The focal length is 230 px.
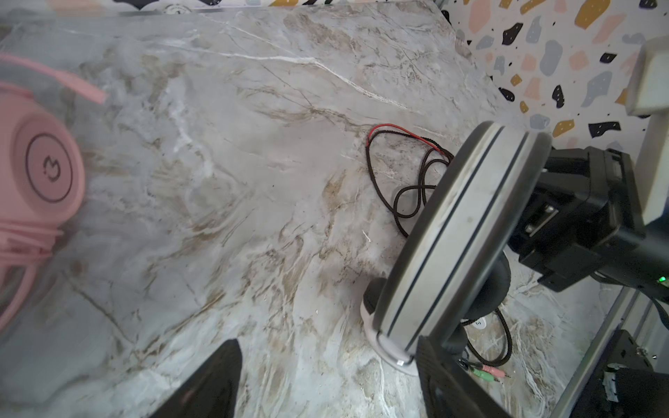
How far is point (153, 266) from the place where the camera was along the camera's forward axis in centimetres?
23.2

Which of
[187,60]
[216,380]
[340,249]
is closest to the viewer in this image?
[216,380]

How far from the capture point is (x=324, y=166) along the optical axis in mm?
328

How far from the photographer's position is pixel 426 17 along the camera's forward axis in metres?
0.54

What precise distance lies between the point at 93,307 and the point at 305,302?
191 mm

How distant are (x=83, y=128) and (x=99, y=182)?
6.6cm

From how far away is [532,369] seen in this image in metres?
0.32

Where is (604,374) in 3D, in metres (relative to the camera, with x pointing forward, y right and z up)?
(0.342, 0.401, -0.210)

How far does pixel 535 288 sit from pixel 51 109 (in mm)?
670

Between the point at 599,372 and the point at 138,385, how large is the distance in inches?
22.93

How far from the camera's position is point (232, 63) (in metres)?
0.34

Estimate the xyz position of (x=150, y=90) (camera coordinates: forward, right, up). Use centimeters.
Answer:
(29.0, -22.2, 15.0)

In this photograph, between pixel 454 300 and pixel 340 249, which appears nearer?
pixel 454 300

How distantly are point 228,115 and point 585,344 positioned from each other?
62.1 centimetres

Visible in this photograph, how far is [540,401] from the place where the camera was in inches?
12.23

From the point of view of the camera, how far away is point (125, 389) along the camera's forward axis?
19.8 cm

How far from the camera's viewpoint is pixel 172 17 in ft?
1.10

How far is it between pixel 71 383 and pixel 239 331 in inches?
5.09

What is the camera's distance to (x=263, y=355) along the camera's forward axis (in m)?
0.23

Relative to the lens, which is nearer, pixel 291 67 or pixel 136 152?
pixel 136 152

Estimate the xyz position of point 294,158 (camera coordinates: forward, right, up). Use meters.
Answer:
(0.318, -0.049, 0.078)

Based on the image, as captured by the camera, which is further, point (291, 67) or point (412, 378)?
point (291, 67)

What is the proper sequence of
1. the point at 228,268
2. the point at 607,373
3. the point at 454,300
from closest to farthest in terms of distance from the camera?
the point at 454,300 → the point at 228,268 → the point at 607,373
